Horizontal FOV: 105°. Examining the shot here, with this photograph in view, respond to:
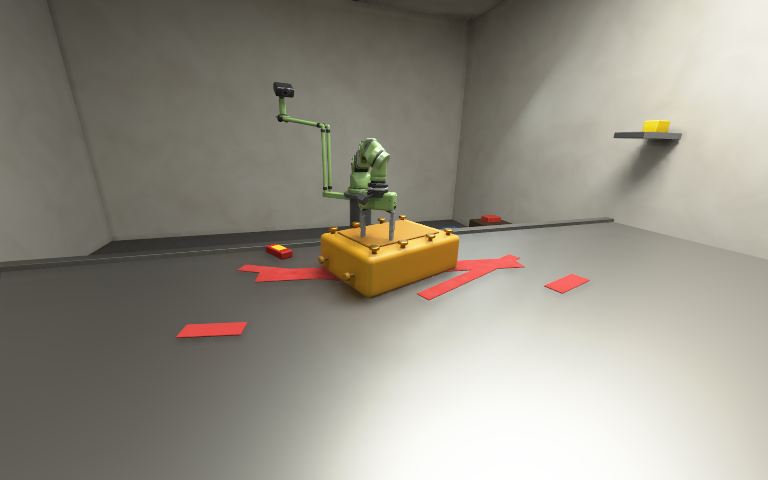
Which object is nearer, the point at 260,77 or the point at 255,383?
the point at 255,383

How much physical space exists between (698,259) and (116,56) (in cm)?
488.5

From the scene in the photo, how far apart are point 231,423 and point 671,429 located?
71.0 centimetres

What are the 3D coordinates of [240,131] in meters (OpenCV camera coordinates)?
(-1.745, -1.319, 3.632)

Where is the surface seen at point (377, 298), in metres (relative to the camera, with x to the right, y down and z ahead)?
(-0.019, 0.170, 0.870)

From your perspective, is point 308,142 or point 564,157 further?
point 308,142

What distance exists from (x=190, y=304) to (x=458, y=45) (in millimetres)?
4667

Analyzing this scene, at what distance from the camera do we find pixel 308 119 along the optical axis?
12.563 feet

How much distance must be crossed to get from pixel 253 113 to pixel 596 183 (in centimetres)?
373.6

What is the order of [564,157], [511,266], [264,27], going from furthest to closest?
[264,27] > [564,157] > [511,266]

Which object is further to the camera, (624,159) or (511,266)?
(624,159)

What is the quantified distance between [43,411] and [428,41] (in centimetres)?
472.6

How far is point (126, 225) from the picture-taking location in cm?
355.4

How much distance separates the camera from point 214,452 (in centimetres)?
43.2

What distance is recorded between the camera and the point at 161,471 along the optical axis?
0.406 metres

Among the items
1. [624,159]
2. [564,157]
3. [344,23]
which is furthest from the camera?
[344,23]

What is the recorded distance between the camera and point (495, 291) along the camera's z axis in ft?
3.046

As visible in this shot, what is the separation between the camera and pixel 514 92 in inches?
135.86

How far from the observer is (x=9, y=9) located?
2406mm

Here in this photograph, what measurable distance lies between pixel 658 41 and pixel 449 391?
2.957 m

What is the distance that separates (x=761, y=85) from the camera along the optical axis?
5.559 ft

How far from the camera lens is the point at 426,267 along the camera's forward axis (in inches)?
38.16

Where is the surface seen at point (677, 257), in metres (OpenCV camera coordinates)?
(1.238, 0.074, 1.260)
